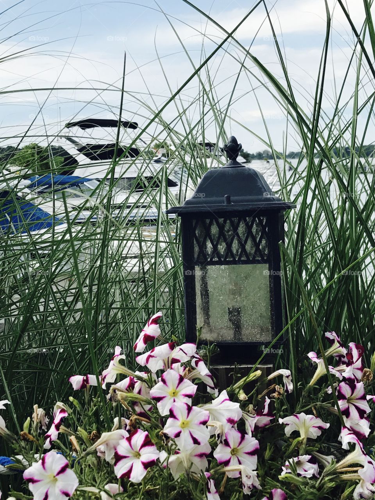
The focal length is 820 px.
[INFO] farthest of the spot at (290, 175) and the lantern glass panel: the spot at (290, 175)
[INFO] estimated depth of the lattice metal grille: 1.39 m
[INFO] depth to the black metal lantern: 1.39 m
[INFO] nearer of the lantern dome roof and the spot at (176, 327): the lantern dome roof
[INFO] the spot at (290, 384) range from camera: 1.33 m
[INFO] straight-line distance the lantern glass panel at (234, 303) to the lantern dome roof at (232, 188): 0.20 m
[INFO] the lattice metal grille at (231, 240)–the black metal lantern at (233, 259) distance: 0.03 m
